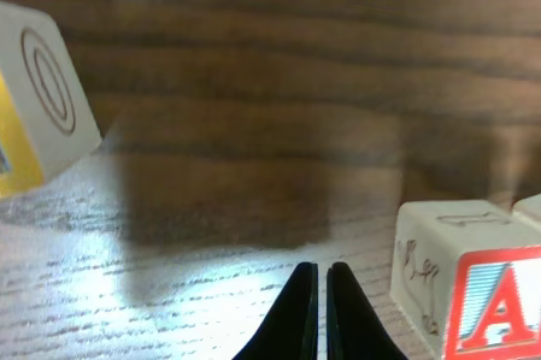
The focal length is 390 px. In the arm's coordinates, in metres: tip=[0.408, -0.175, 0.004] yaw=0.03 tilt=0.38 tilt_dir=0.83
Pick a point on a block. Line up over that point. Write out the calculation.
Block: at (476, 264)
Going straight down, the gripper lands at: (303, 258)
Gap right in the picture ≈ 0.031 m
Gap up in the picture ≈ 0.010 m
Picture right, in the arm's axes = (cos(yaw), sin(yaw)) = (cos(0.03), sin(0.03)) = (1.000, 0.030)
Picture up, in the arm's axes = (-sin(yaw), cos(yaw)) = (-0.030, 1.000)
Move = gap right × picture right + gap up × picture up = 0.031 × (1.000, 0.030) + 0.010 × (-0.030, 1.000) = (0.031, 0.011) m
New position = tip + move = (0.408, -0.175) + (0.031, 0.011) = (0.439, -0.164) m
Distance to move = √(0.031² + 0.011²) = 0.033 m
Lined up before moving (within 0.02 m)? 0.033 ≥ 0.02, so no
